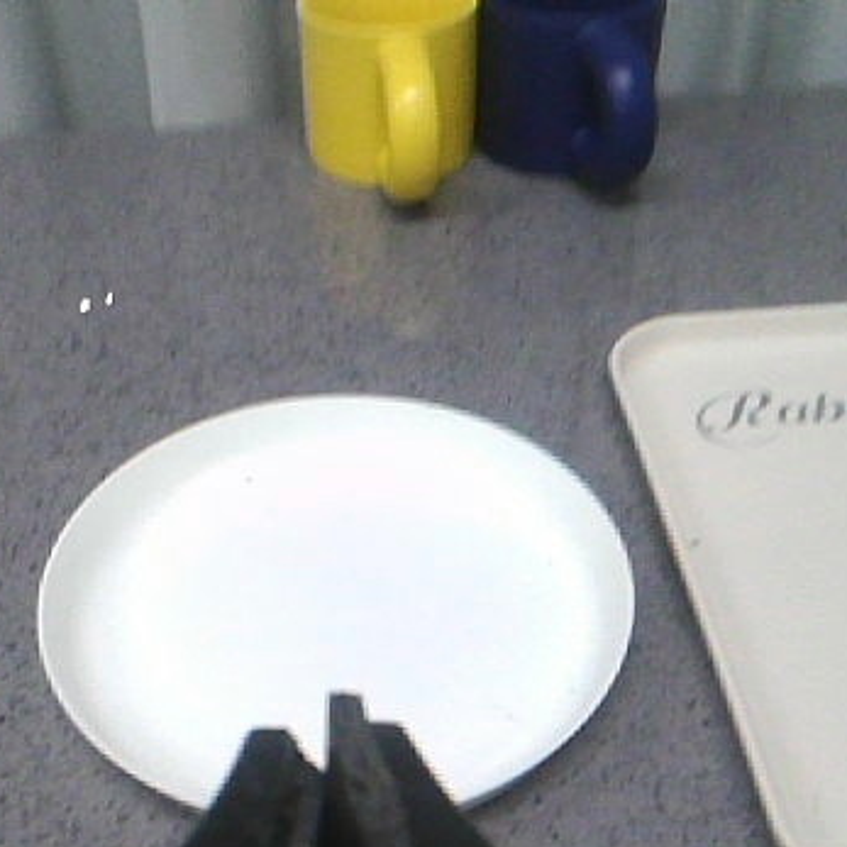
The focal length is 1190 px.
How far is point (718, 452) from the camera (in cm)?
43.4
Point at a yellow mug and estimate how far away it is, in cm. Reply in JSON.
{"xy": [384, 62], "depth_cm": 55.3}
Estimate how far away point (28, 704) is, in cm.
37.0
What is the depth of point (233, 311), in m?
0.526
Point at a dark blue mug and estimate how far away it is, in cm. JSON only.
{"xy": [565, 103], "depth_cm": 57.2}
